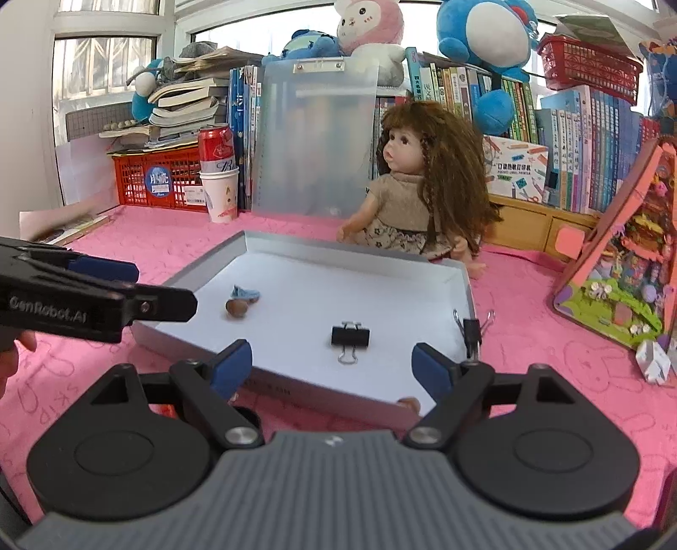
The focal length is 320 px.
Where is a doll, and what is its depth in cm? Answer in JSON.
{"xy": [428, 205], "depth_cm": 41.2}
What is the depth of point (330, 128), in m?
0.521
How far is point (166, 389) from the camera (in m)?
0.080
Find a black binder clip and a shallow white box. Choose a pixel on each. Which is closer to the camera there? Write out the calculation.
Black binder clip: pixel (349, 335), depth ~ 27.2 cm
Shallow white box: pixel (313, 285), depth ~ 36.9 cm
Comparison: 27.2 < 36.9
Answer: black binder clip
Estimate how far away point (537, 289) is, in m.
0.376
